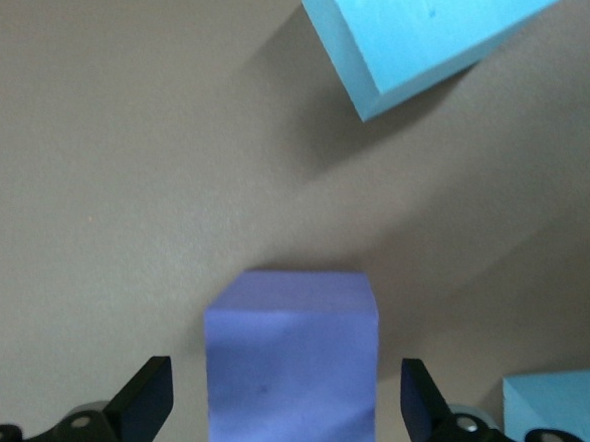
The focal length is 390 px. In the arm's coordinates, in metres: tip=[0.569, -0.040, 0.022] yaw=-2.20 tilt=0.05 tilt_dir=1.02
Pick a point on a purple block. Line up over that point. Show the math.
Purple block: pixel (290, 368)
Where the gripper would land: (286, 380)
Error right in the picture ~ 0.005 m
Error up in the picture ~ 0.020 m
Picture right, in the arm's axes = (cos(yaw), sin(yaw)) = (cos(-2.20), sin(-2.20)) = (-0.589, -0.808)
Picture up, in the arm's axes = (-sin(yaw), cos(yaw)) = (0.808, -0.589)
Move = error right * picture right + error up * picture up = 0.005 * (-0.589, -0.808) + 0.020 * (0.808, -0.589) = (0.013, -0.016) m
New position = tip + move = (0.569, -0.040) + (0.013, -0.016) = (0.582, -0.056) m
Length of the move = sqrt(0.013**2 + (-0.016)**2) = 0.021 m
Already lined up (within 0.02 m)? 0.021 >= 0.02, so no
